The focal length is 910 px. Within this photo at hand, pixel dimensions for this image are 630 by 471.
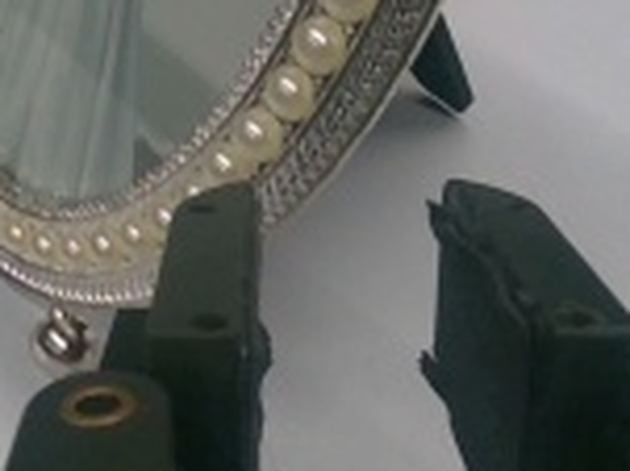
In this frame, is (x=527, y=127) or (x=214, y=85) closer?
(x=214, y=85)

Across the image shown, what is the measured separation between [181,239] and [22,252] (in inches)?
3.00

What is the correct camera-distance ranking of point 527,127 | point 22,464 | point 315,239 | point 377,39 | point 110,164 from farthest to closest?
point 527,127 > point 315,239 > point 110,164 > point 377,39 > point 22,464

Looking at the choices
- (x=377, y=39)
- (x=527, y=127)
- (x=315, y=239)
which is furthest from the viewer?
(x=527, y=127)

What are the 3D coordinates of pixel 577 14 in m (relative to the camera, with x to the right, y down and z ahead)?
(0.075, -0.063, 0.260)

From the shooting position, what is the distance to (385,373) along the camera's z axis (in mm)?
176

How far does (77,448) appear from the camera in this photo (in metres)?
0.064

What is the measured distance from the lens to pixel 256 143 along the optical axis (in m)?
0.104

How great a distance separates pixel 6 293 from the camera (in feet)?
0.569

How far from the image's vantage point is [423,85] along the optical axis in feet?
0.727

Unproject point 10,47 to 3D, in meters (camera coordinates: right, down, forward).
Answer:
(-0.052, -0.032, 0.151)

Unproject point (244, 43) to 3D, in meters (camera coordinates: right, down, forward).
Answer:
(-0.010, -0.025, 0.119)

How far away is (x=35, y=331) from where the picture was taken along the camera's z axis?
0.537 ft

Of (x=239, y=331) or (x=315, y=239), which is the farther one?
(x=315, y=239)

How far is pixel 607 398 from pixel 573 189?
14.7cm

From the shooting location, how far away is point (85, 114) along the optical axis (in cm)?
14.3

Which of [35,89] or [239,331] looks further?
[35,89]

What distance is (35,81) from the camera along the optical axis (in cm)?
14.8

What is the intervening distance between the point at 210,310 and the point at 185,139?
5.6cm

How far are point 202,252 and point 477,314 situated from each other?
2.7cm

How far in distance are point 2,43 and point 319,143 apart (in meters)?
0.073

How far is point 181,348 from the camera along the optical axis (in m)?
0.073
